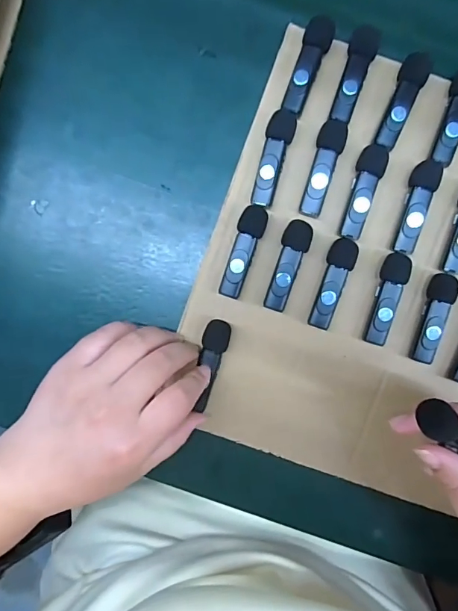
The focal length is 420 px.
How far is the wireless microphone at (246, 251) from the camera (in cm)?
30.0
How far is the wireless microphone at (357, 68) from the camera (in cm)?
29.2
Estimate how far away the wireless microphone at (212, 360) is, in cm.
30.3
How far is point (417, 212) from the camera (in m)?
0.286
